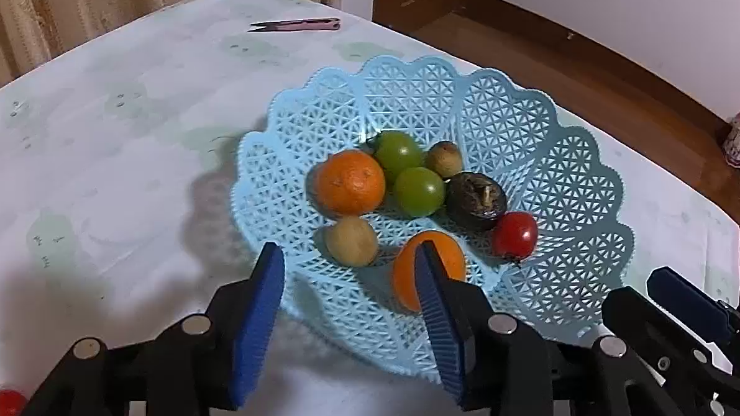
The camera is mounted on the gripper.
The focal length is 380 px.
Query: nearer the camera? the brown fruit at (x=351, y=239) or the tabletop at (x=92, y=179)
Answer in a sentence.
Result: Between the tabletop at (x=92, y=179) and the brown fruit at (x=351, y=239), the nearer to the camera turns out to be the brown fruit.
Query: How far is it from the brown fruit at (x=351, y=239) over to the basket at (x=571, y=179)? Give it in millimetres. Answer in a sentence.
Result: The distance separating the brown fruit at (x=351, y=239) and the basket at (x=571, y=179) is roughly 144 millimetres.
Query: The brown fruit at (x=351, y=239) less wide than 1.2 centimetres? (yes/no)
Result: no
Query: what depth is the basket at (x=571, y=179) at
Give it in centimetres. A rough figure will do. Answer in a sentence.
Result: From where the picture was taken, the basket at (x=571, y=179) is about 21 centimetres away.
